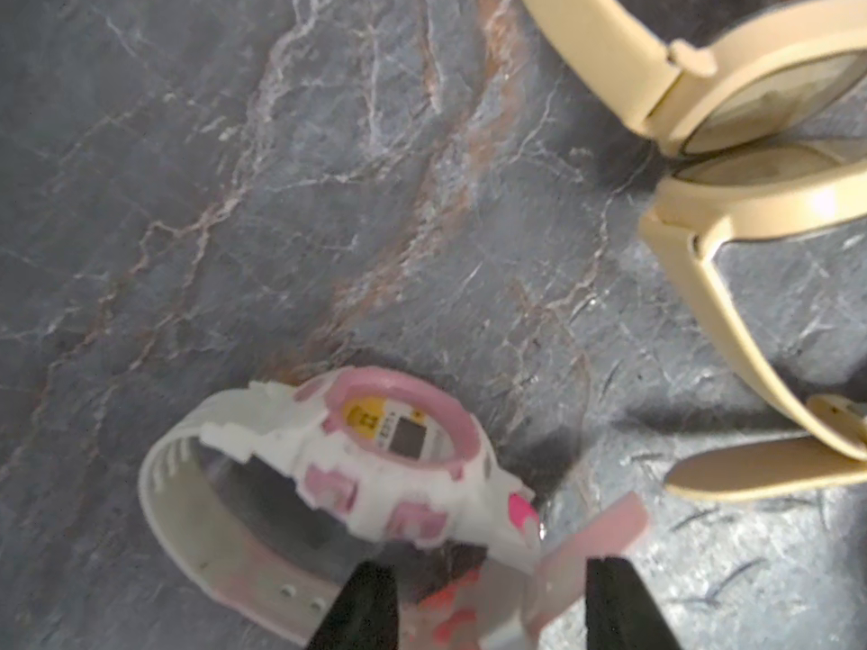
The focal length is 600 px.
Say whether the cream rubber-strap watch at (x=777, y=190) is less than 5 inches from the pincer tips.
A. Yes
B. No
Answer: A
